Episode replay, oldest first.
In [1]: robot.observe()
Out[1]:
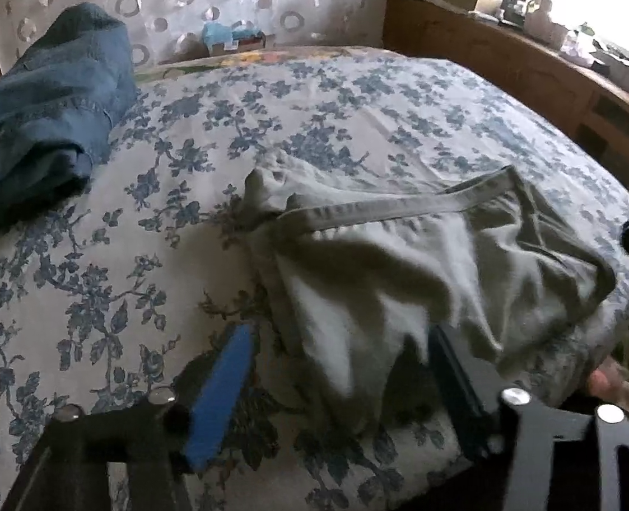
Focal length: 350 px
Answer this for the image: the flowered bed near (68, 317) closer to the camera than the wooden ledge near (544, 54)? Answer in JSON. {"estimate": true}
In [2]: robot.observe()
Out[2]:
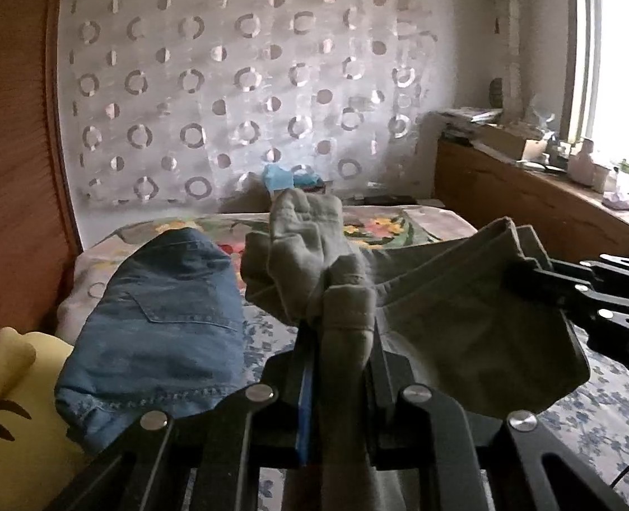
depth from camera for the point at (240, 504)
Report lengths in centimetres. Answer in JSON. {"estimate_cm": 4.7}
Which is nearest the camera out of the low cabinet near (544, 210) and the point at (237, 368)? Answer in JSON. {"estimate": "point at (237, 368)"}
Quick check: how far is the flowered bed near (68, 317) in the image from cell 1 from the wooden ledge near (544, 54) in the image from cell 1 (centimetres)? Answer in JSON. {"estimate_cm": 167.7}
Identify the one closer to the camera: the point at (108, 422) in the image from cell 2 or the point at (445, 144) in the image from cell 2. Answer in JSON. {"estimate": "point at (108, 422) in the image from cell 2"}
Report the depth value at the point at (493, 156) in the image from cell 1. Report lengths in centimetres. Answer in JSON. {"estimate_cm": 29.5}
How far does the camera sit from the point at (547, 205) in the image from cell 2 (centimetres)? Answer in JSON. {"estimate_cm": 141.8}
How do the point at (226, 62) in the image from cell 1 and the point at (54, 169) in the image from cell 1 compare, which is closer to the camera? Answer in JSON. {"estimate": "point at (54, 169) in the image from cell 1"}
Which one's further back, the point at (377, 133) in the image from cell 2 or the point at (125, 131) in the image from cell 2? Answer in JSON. {"estimate": "point at (377, 133) in the image from cell 2"}
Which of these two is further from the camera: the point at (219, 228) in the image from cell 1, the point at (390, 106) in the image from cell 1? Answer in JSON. {"estimate": "point at (390, 106) in the image from cell 1"}
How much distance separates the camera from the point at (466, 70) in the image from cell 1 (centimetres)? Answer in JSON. {"estimate_cm": 48.2}
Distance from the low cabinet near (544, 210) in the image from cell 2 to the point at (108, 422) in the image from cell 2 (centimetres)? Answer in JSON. {"estimate_cm": 182.9}
